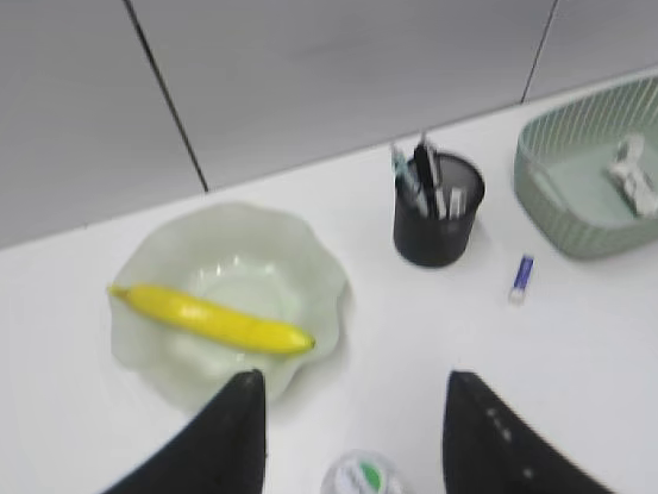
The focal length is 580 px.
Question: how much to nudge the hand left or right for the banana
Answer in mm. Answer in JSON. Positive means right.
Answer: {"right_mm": -122}

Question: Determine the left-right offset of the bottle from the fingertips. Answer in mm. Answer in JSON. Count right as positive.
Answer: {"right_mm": 9}

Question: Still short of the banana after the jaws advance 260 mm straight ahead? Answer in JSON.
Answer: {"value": true}

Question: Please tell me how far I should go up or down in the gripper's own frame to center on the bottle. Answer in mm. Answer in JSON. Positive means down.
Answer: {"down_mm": 177}

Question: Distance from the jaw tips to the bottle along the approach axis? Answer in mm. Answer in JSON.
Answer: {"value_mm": 170}

